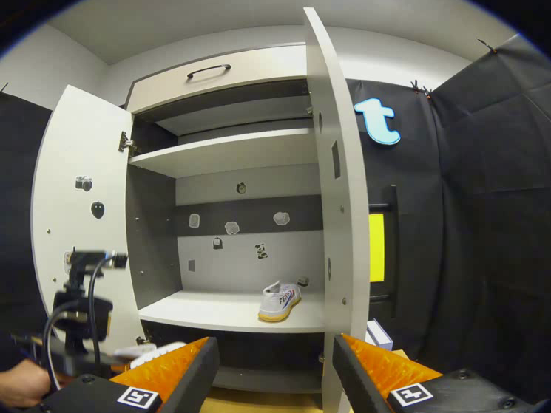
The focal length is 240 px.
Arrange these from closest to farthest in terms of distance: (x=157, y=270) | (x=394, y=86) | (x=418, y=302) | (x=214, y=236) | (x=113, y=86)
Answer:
(x=157, y=270) → (x=214, y=236) → (x=418, y=302) → (x=394, y=86) → (x=113, y=86)

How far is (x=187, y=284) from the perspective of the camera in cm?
76.5

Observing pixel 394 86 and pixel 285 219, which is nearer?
pixel 285 219

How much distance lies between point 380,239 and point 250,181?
23.83 inches

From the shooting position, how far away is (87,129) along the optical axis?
0.37 metres

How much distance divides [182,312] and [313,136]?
0.58 metres

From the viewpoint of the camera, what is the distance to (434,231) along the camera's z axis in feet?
3.02

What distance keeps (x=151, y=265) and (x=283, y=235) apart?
424mm

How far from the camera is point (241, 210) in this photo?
0.78m

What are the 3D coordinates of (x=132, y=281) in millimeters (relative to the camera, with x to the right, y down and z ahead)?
(-374, 208, 503)

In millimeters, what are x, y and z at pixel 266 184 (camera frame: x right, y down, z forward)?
(-29, -83, 777)

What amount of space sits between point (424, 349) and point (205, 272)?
1.19 metres

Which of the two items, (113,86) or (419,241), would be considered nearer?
(419,241)

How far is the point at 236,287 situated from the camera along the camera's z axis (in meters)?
0.74

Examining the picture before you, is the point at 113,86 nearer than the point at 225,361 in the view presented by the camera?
No

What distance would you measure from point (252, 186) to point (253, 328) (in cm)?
50.4

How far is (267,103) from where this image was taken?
0.61 m

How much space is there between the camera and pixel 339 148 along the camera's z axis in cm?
21.8

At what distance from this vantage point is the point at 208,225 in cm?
78.3

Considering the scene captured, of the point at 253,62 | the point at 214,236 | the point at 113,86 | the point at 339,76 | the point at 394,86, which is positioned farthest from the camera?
the point at 113,86

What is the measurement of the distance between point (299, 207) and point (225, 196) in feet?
0.83

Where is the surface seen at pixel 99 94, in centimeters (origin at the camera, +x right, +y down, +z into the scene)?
(-127.9, -100.2, 120.2)

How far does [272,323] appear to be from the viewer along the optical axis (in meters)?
0.46
